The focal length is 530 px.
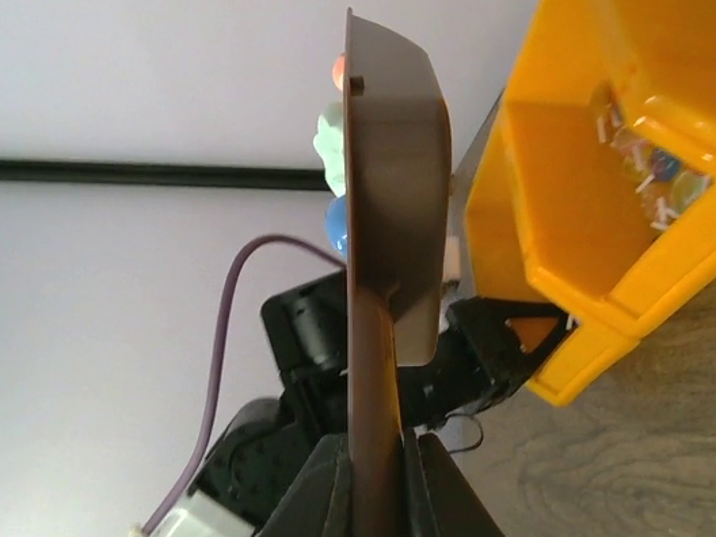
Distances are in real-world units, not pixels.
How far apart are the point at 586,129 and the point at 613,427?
20.4cm

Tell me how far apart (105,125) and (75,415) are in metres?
0.41

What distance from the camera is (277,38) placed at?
571 millimetres

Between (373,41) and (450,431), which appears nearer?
(373,41)

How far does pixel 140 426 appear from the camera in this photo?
758mm

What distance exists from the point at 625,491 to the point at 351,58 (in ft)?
1.12

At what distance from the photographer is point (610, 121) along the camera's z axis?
332 millimetres

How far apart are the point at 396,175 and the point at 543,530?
467 millimetres

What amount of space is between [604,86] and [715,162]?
0.17m

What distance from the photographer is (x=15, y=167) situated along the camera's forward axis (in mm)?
827

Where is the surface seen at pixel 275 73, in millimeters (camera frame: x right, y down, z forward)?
(-97, -230, 628)

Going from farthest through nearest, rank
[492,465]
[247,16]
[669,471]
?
1. [492,465]
2. [247,16]
3. [669,471]

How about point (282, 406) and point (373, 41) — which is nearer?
point (373, 41)

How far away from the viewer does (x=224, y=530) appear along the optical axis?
34.3 cm

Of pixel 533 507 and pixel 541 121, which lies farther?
pixel 533 507

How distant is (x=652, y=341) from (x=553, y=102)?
0.550 ft

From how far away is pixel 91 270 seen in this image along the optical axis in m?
0.81

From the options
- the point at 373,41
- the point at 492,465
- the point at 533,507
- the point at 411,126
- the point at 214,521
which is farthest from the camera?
the point at 492,465

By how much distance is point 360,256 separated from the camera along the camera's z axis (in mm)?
119

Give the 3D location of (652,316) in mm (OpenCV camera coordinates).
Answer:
(149, 24, 262)

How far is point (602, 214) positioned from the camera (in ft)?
1.01

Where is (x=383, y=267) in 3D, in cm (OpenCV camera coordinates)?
(0.6, 0.0, 12.1)

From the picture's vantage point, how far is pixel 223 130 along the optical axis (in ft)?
2.45
